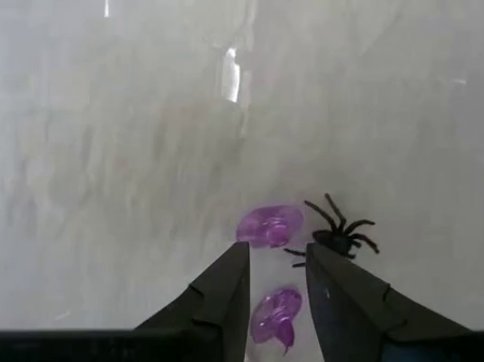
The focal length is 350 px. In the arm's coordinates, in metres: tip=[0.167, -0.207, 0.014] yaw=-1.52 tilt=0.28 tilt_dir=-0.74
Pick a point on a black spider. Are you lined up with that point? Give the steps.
Black spider: pixel (342, 239)
Going straight down, the gripper lands at: (266, 242)
Offset right in the image ≈ 0.030 m
Offset up in the image ≈ -0.001 m
Image right, in the arm's axes = (cos(yaw), sin(yaw)) = (cos(-1.52), sin(-1.52)) = (0.051, -0.999)
Image up, in the arm's axes = (-sin(yaw), cos(yaw)) = (0.999, 0.051)
Move = offset right × image right + offset up × image up = 0.030 × (0.051, -0.999) + (-0.001) × (0.999, 0.051) = (0.001, -0.030) m
Goal = tip + move = (0.167, -0.207) + (0.001, -0.030) = (0.168, -0.237) m
Length of the move = √(0.001² + (-0.030)²) = 0.030 m
Lined up (within 0.02 m)? 0.030 ≥ 0.02, so no
